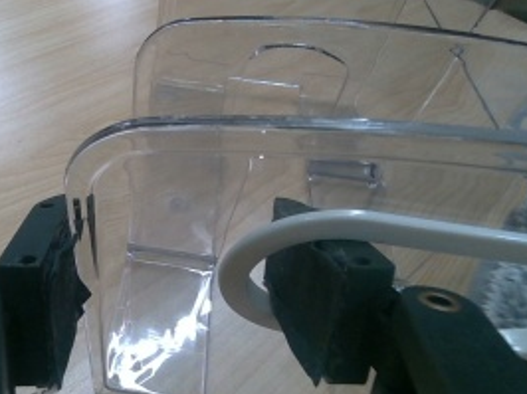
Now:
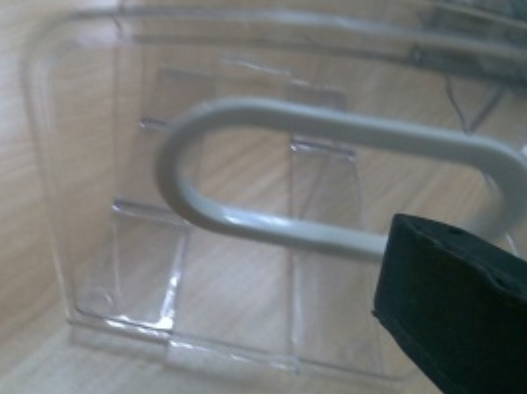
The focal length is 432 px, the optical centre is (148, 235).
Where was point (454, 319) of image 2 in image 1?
on the gripper
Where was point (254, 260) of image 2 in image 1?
hidden
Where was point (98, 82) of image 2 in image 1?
[99, 104]
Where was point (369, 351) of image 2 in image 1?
out of view
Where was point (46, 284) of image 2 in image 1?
hidden
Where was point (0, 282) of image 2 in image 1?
out of view
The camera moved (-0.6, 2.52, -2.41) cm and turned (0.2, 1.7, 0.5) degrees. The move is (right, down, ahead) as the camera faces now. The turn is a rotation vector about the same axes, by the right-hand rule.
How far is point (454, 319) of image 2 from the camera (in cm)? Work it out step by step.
In image 1: it moves with the camera, so can't triangulate
Depth ≈ 7.5 cm
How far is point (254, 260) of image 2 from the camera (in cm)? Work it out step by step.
In image 1: hidden, so can't triangulate
Depth ≈ 22.7 cm
